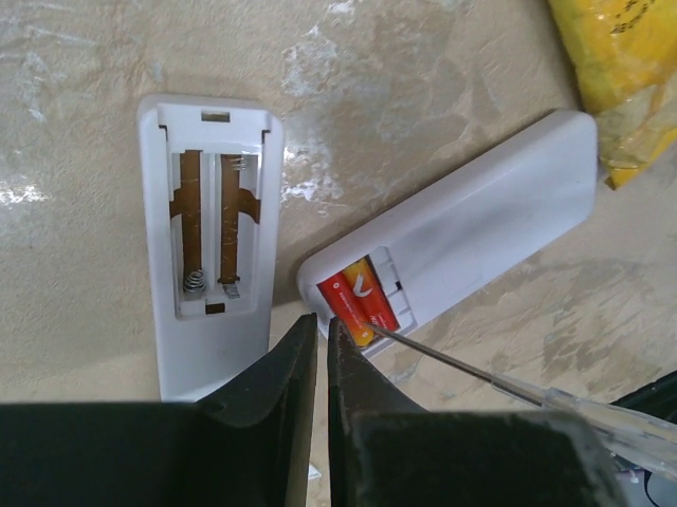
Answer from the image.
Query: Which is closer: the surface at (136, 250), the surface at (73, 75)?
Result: the surface at (73, 75)
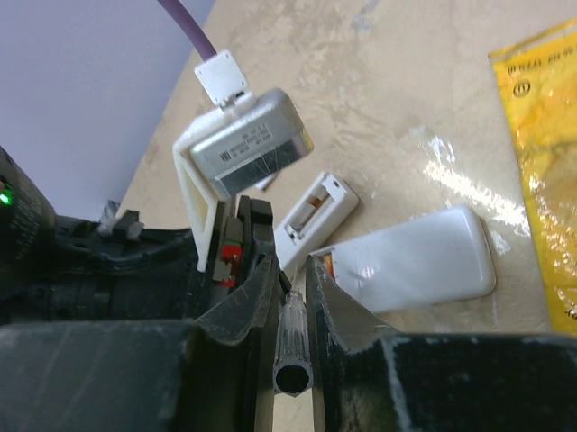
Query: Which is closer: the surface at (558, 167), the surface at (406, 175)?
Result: the surface at (558, 167)
